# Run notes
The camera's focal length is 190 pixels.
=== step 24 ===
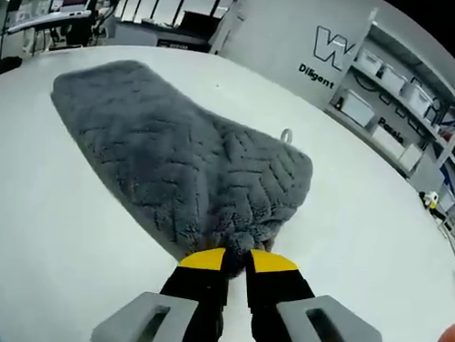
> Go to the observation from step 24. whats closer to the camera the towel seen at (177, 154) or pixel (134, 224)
Pixel (134, 224) is the nearer one.
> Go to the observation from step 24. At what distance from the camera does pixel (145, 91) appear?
Roughly 226 millimeters.
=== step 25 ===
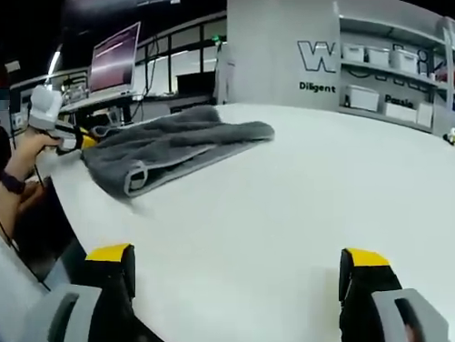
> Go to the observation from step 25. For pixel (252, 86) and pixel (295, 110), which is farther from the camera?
Pixel (252, 86), I'd say.
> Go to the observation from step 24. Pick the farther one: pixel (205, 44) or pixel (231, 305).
Pixel (205, 44) is the more distant one.
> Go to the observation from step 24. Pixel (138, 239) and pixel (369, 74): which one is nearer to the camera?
The closer one is pixel (138, 239).
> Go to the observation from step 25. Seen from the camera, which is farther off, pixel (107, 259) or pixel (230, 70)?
Pixel (230, 70) is deeper.
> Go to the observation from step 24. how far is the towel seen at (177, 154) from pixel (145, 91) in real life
Straight line: 123 millimeters.
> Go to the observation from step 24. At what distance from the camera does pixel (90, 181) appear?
I'd estimate 134 millimeters.
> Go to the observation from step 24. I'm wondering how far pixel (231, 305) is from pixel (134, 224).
Approximately 89 millimeters.
